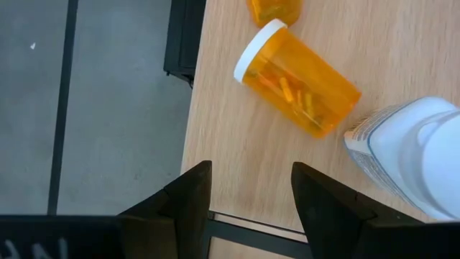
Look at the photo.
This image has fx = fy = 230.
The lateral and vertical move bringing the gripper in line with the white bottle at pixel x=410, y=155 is 5.6 cm right and 1.8 cm up.
